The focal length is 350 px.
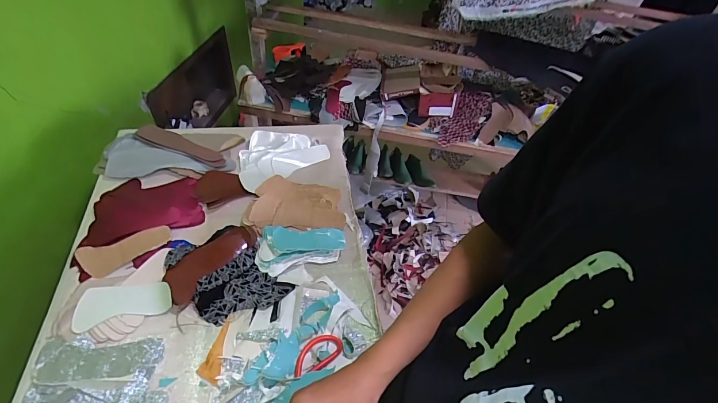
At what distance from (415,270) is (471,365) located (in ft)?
4.475

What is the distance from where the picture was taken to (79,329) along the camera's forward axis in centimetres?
61.3

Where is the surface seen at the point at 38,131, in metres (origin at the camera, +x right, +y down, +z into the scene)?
(-0.954, -0.210, 1.051)

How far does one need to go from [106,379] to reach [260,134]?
622 millimetres

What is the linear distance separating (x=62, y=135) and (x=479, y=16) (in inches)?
52.50

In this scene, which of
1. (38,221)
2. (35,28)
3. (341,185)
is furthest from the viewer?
(35,28)

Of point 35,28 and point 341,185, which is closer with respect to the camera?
point 341,185

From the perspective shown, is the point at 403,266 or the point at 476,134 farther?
the point at 403,266

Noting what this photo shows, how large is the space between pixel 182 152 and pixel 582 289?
90.0 cm

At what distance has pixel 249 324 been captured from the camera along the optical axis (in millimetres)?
667

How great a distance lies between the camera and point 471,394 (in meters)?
0.297

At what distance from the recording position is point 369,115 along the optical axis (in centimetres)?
129.1

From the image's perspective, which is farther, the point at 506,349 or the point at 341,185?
the point at 341,185

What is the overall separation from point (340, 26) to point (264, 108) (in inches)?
15.71

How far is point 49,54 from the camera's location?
1.391 meters

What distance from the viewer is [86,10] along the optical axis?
1313mm

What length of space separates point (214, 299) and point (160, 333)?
0.103 meters

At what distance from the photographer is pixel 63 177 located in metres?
1.171

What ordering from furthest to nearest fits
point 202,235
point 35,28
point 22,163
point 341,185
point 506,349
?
point 35,28 → point 22,163 → point 341,185 → point 202,235 → point 506,349

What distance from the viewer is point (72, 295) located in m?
0.648

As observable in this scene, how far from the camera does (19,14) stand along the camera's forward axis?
50.24 inches

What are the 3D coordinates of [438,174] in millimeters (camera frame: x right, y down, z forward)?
(392, -136, 1749)

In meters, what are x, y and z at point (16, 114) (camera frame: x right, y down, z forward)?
(-0.966, -0.246, 0.997)
